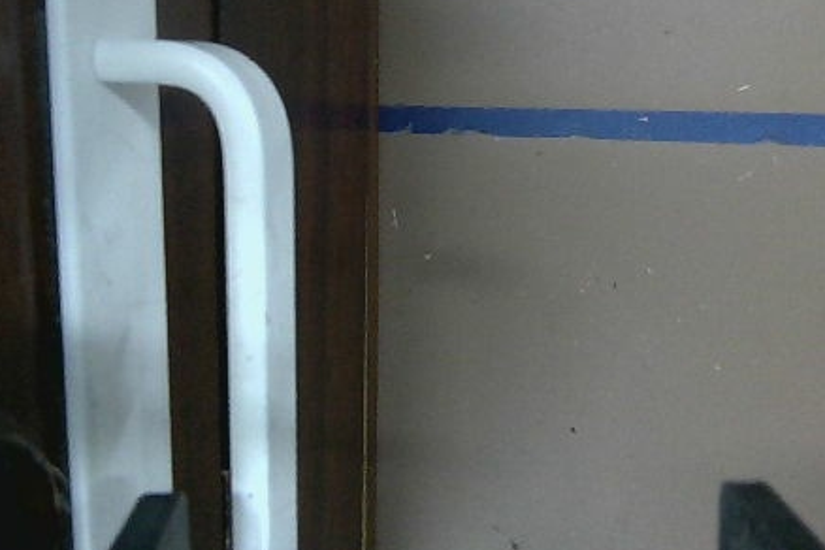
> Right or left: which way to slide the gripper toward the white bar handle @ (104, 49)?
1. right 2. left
2.
